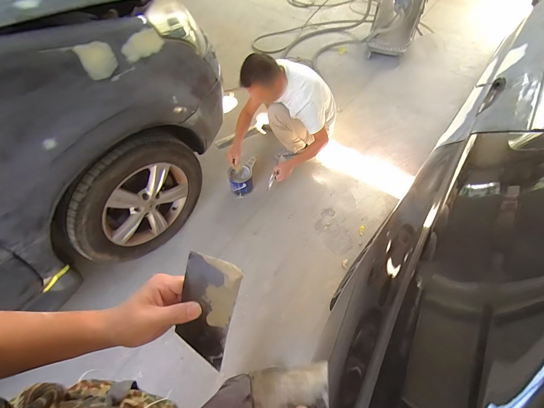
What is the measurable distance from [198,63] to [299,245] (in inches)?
39.33

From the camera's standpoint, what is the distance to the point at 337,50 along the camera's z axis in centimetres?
244.3

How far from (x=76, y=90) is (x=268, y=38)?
2113 millimetres

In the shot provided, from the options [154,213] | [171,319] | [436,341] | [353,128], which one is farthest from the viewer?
[353,128]

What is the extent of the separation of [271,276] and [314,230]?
1.180ft

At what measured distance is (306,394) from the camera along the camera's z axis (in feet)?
0.98

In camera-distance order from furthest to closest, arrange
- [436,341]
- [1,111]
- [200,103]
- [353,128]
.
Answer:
[353,128] > [200,103] > [1,111] > [436,341]

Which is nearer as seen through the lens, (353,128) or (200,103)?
(200,103)

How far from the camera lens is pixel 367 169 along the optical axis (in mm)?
1800

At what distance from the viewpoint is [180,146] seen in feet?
3.83

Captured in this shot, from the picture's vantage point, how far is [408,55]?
2.02 m

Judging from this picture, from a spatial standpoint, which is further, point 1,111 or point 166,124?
point 166,124

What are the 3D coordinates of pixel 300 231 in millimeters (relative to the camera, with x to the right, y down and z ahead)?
(164, 156, 1520)

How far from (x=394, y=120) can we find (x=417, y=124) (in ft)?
0.51

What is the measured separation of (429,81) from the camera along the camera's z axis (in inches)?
77.24

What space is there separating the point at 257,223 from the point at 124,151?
0.77 metres

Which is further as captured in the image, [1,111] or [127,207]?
[127,207]

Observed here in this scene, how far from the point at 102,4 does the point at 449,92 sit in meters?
2.12

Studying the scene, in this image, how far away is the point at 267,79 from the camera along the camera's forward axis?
1.27m

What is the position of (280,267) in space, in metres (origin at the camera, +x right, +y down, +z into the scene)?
(0.046, 0.338, 1.419)

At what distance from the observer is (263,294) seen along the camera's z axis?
1.33 m

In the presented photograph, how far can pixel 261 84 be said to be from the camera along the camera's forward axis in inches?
51.87

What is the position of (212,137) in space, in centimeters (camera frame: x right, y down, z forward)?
(-30.9, -34.6, 139.5)
